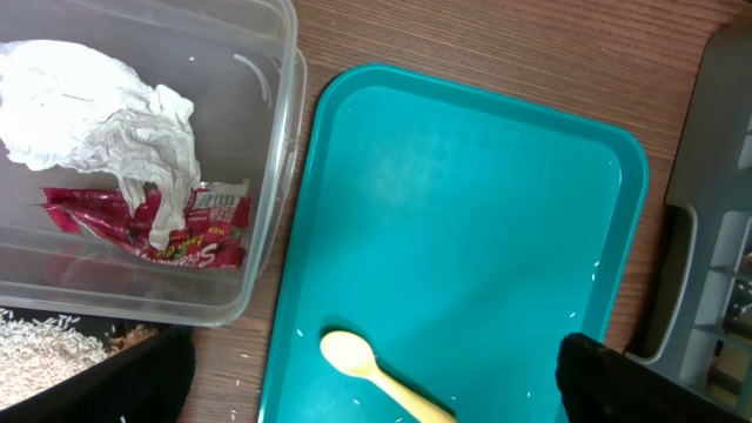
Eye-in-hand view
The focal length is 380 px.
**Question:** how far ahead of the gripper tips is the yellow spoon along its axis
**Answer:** ~168mm.

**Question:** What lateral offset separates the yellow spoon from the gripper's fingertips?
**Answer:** Left by 26mm.

